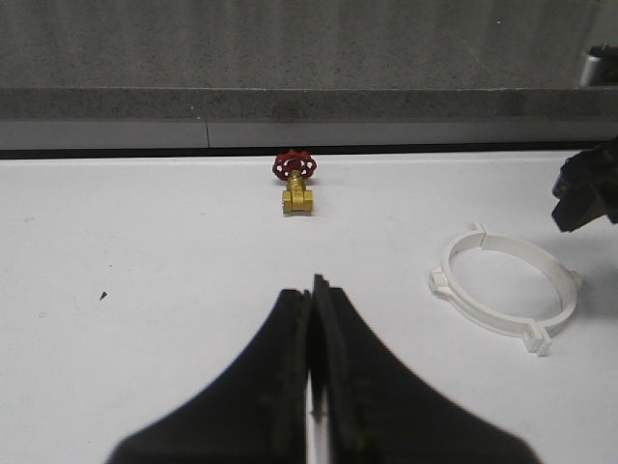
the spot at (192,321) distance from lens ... 418 mm
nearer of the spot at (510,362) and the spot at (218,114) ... the spot at (510,362)
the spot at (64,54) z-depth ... 607 mm
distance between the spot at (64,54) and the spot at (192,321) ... 408 mm
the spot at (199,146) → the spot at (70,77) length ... 165 mm
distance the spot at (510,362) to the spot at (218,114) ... 410 mm
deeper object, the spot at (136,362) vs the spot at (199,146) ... the spot at (199,146)
